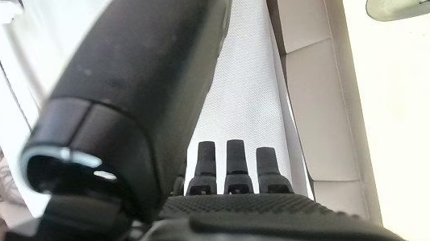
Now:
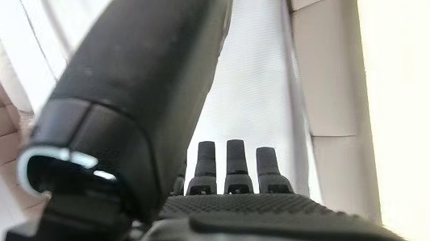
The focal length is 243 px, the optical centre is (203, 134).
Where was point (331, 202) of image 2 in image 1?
out of view
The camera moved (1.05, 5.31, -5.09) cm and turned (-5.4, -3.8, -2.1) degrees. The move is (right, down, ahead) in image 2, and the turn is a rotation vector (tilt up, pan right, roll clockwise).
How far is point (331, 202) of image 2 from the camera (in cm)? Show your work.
Same point in image 1: out of view, so can't triangulate
Depth ≈ 59.4 cm
